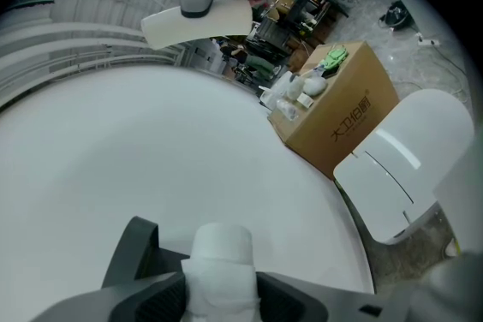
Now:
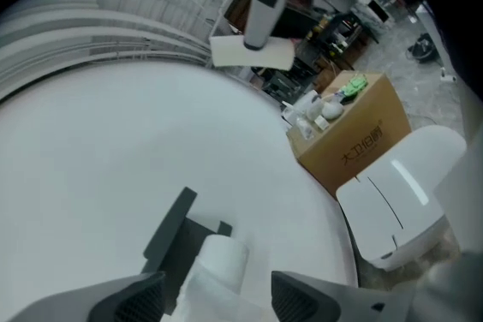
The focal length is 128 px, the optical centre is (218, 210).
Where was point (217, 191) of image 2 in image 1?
[199, 199]
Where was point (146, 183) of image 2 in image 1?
[101, 210]
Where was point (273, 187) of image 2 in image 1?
[267, 179]
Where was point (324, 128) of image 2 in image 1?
[309, 106]
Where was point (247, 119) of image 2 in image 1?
[223, 108]
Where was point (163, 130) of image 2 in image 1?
[121, 135]
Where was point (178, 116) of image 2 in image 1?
[141, 116]
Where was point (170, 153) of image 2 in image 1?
[131, 162]
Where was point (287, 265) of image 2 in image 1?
[299, 272]
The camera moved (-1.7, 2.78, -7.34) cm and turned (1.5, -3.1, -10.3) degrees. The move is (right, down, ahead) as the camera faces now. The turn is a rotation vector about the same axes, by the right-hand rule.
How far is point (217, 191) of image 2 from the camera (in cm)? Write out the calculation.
Same point in image 1: (199, 199)
Lens distortion: small
Corrected for the turn = (199, 199) rotated by (-1.5, 3.1, 10.3) degrees = (208, 200)
Parallax in x = 208 - 217 = -9 px, too small to triangulate
Estimated depth ≈ 30.4 cm
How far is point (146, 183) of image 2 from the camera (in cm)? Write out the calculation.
Same point in image 1: (101, 210)
Lens distortion: too large to triangulate
Estimated depth ≈ 23.1 cm
